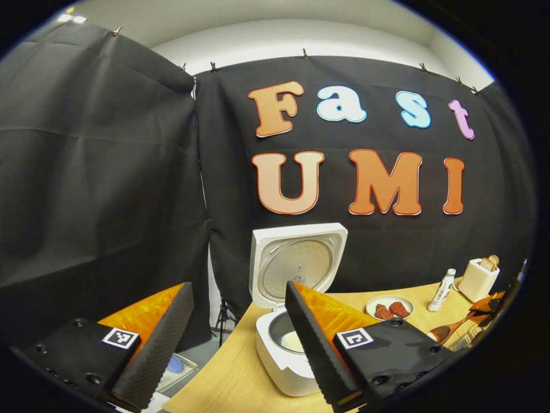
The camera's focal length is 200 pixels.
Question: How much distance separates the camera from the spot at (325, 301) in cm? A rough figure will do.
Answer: Approx. 11 cm.

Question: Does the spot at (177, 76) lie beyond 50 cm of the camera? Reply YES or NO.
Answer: YES.

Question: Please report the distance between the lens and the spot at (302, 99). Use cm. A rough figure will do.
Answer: Approx. 79 cm.

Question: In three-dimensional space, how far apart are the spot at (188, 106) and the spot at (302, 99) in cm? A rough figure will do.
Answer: Approx. 57 cm.

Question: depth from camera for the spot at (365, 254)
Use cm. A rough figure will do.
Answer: Approx. 80 cm.

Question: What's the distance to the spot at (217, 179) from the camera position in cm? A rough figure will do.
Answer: Approx. 93 cm.

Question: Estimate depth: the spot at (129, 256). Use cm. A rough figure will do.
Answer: Approx. 49 cm.

